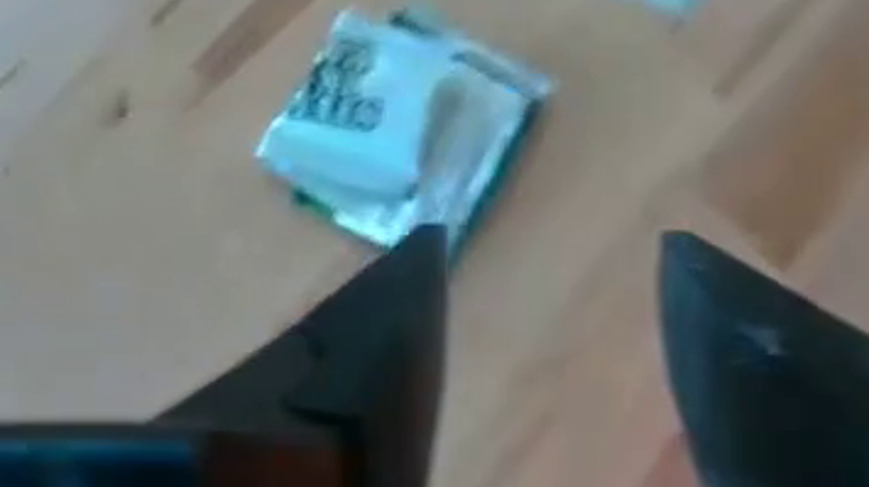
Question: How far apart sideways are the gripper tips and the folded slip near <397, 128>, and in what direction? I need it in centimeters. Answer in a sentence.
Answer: With respect to the gripper tips, the lateral displacement of the folded slip near <397, 128> is 3.1 centimeters left.

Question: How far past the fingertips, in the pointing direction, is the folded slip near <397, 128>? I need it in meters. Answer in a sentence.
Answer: Along the gripper's pointing direction, the folded slip near <397, 128> lies ahead of the fingertips by 0.068 meters.

